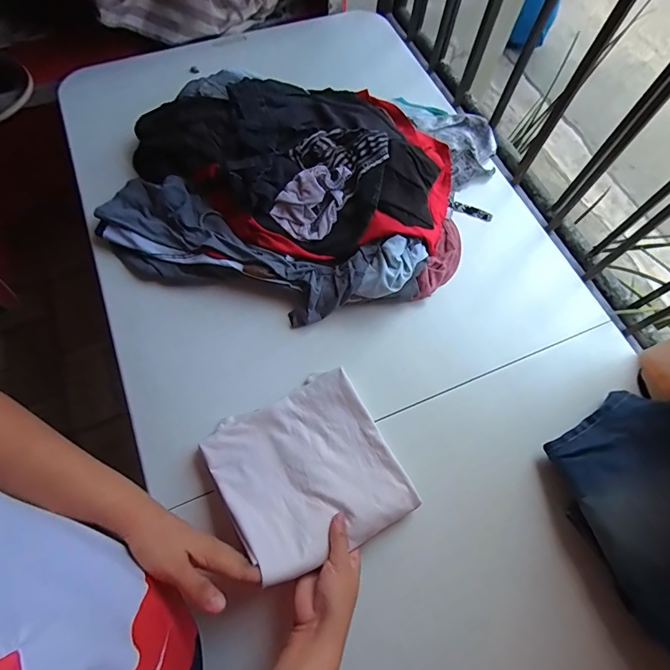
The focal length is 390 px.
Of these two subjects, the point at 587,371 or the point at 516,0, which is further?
the point at 516,0

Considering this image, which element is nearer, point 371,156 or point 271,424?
point 271,424

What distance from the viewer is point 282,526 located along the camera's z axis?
0.454m

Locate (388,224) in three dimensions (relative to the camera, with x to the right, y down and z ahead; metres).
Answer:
(0.082, -0.169, 0.591)

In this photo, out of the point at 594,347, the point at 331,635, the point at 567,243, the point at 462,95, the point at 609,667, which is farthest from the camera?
the point at 462,95

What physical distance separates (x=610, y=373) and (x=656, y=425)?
0.093 meters

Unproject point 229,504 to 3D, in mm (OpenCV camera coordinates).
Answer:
(-127, 205, 467)

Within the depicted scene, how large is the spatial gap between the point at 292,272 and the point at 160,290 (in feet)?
0.737

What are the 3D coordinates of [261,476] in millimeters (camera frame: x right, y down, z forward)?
(-94, 180, 493)

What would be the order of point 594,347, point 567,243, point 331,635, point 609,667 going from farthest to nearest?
point 567,243 > point 594,347 > point 609,667 > point 331,635

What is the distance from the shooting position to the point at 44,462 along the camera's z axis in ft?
1.055

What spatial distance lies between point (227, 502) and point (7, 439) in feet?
0.780

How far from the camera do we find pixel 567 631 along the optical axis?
0.512 m

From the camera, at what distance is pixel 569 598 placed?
520 millimetres

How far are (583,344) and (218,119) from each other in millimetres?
701

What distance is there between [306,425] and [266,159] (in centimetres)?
42.6

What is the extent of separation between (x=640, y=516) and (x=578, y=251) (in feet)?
1.521

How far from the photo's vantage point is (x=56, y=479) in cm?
31.7

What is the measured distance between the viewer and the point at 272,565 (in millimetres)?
419

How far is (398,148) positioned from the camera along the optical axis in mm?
627

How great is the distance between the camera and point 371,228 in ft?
1.951

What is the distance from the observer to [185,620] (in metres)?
0.384
